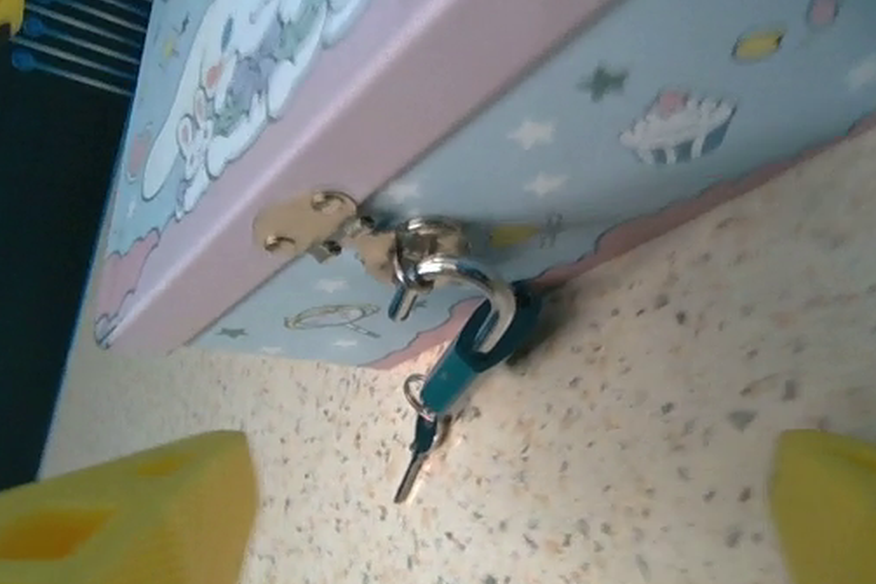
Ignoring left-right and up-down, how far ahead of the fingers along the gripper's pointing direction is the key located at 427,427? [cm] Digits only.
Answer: 6.2
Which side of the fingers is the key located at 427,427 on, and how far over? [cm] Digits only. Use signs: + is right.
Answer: -2.1
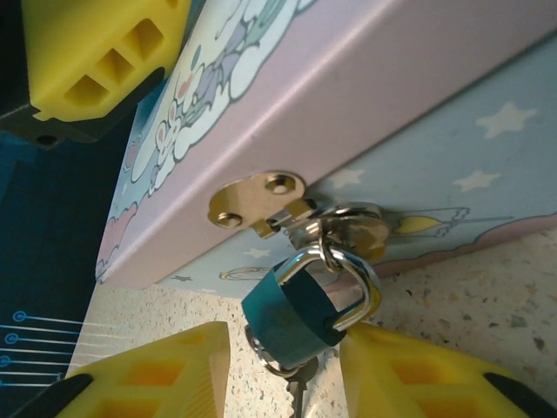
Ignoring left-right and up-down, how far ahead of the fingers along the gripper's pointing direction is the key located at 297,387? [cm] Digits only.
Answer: 1.0
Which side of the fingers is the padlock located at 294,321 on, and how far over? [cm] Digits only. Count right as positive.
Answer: +0.2
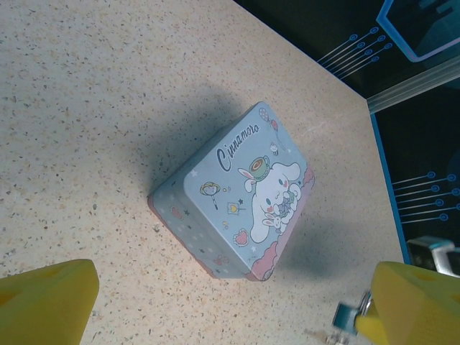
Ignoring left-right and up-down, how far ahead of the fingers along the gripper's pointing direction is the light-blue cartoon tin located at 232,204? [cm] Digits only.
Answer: 15.3
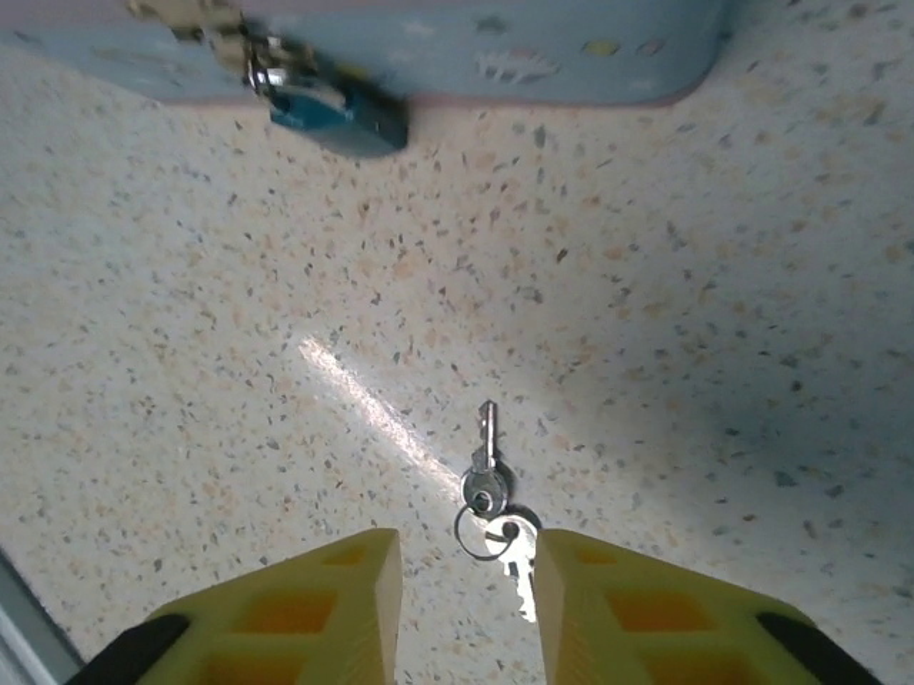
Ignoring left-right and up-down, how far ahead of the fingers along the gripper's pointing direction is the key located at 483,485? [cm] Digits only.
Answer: 4.9
